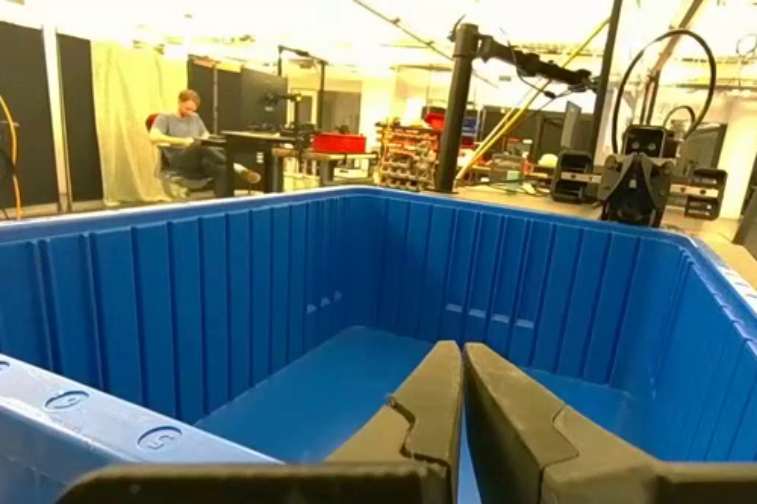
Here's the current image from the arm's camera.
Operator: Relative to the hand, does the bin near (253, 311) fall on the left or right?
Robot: Left
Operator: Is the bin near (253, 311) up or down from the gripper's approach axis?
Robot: Down
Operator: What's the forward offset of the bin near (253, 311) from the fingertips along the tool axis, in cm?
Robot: 30.5cm
